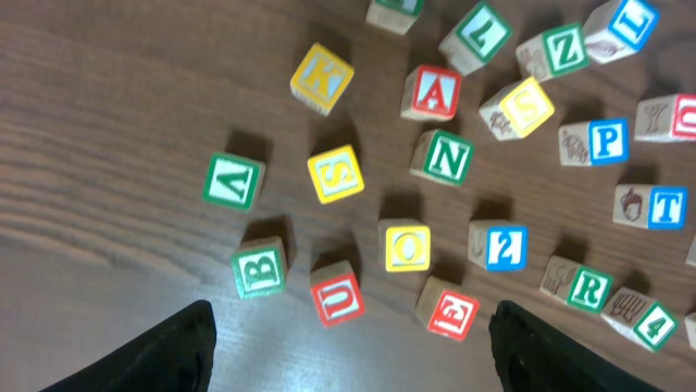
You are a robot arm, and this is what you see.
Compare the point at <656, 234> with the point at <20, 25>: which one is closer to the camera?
the point at <20, 25>
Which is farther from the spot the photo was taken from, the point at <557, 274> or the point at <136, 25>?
the point at <557, 274>
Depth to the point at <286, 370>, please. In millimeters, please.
264 millimeters
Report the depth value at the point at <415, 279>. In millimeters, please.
269 millimeters
